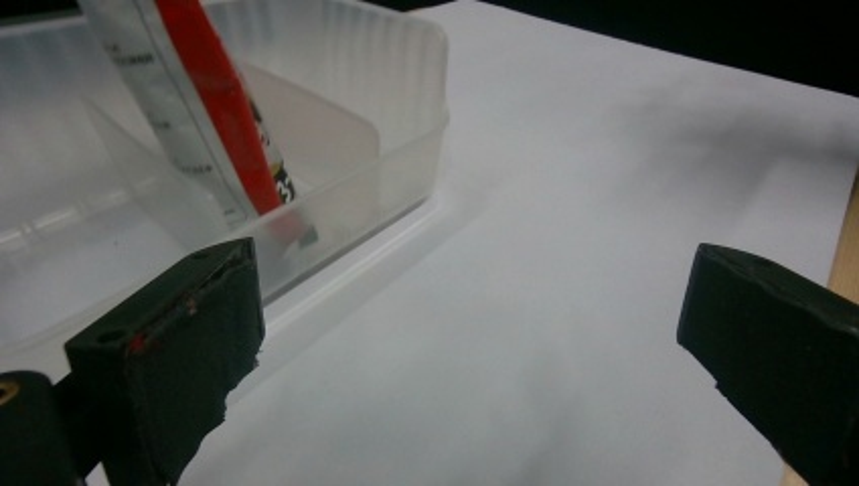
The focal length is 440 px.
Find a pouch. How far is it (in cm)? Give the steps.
Pixel: (203, 112)
Opposite edges: (149, 121), (236, 72)
Apparent size = sqrt((236 - 149)^2 + (121 - 72)^2) = 100 px
Real size ≈ 3.3 cm
Depth = focal length * real size / apparent size = 440 * 3.3 / 100 = 14.5 cm
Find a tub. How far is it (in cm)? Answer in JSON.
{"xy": [406, 122], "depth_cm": 26.8}
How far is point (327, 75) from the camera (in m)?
0.296
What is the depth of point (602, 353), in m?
0.194
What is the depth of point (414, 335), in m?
0.196
